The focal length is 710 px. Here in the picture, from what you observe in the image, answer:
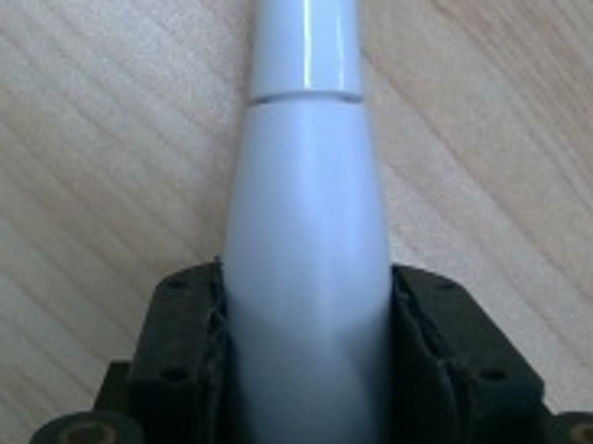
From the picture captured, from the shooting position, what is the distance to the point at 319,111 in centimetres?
8.7

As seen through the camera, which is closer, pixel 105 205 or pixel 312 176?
pixel 312 176

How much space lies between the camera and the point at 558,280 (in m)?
0.120

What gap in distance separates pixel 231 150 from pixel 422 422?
0.168 ft

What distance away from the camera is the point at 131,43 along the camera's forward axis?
0.353 feet

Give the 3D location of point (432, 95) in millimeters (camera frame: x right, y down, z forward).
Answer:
(21, -20, 115)

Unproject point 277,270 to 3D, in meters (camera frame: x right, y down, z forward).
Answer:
(-0.003, 0.006, 0.086)

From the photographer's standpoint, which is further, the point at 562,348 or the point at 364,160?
the point at 562,348

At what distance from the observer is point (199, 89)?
109mm

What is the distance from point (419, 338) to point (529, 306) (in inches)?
1.66

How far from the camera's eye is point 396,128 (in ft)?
0.375

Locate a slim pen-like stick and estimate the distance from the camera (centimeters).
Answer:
(306, 293), 8.5 centimeters

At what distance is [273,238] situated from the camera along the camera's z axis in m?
0.086

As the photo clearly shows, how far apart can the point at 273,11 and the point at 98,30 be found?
33 mm

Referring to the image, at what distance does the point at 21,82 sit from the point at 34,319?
0.036 metres

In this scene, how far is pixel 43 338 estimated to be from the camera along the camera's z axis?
0.106 m

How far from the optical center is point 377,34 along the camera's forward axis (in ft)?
0.372

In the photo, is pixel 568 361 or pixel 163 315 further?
pixel 568 361
